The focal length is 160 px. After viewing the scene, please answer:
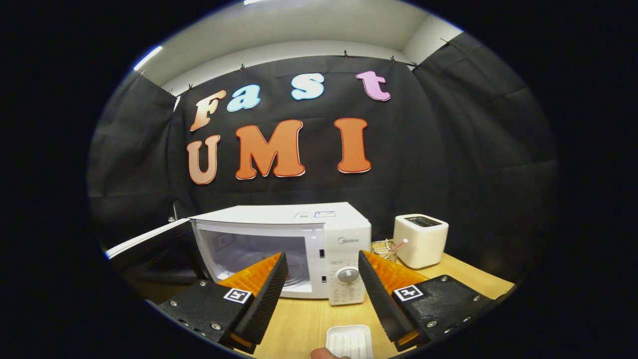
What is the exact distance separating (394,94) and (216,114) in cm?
103.1

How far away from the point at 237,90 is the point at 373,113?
2.624 feet

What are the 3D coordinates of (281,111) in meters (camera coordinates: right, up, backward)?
(-0.192, 0.400, -0.686)

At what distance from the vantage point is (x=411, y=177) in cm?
67.3

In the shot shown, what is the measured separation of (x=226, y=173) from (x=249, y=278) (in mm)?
742

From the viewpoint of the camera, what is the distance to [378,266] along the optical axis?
113 mm

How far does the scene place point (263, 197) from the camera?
0.69m

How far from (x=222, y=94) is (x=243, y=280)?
109.4cm

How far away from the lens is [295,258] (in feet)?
1.49

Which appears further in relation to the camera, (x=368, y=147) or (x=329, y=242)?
(x=368, y=147)

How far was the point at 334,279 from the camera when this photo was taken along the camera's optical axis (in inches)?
9.53

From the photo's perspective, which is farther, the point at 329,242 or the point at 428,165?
the point at 428,165

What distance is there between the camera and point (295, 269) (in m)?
0.40

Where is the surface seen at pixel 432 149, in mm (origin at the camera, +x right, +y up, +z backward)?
(590, 201, -667)

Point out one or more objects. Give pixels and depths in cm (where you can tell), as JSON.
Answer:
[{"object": "white microwave", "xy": [319, 234], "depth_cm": 26.8}, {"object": "white toaster", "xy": [421, 239], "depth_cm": 34.3}, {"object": "empty white tray", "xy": [349, 341]}]

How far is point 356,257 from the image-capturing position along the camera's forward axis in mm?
238

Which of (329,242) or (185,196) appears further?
(185,196)

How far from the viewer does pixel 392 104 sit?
0.68 m
